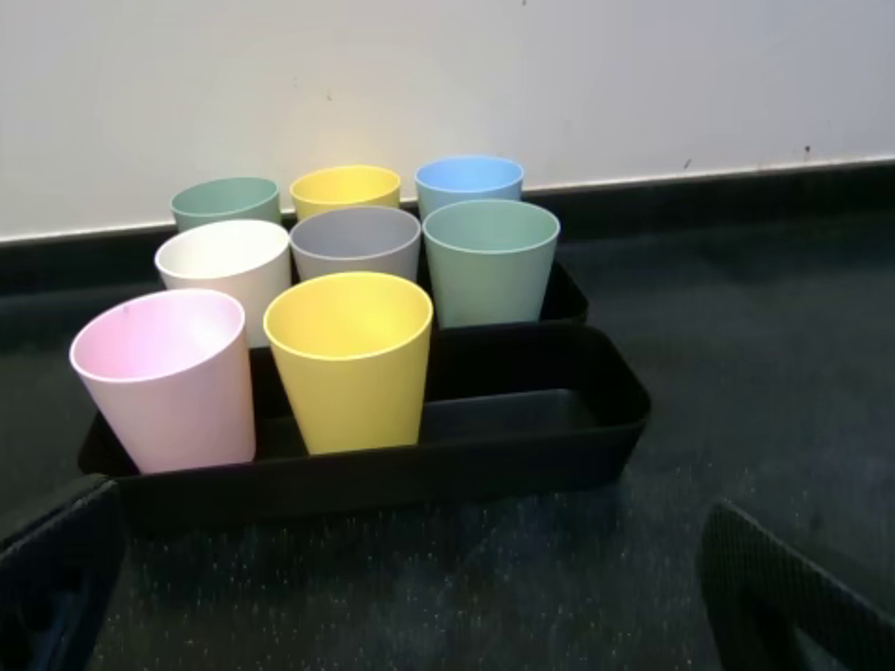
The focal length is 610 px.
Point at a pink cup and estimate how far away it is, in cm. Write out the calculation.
Pixel: (157, 356)
Endpoints: (152, 294), (172, 469)
Span in pixels = √((172 − 152)² + (469 − 294)²) = 176 px
Physical span ≈ 8.3 cm
Distance from the camera = focal length × physical span / span in pixels = 610 × 8.3 / 176 = 28.8 cm
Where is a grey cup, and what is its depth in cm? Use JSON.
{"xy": [352, 240], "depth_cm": 36.9}
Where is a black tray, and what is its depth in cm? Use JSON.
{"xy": [535, 414], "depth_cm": 32.6}
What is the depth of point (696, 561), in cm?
25.3
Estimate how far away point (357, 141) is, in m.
0.456
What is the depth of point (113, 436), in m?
0.290
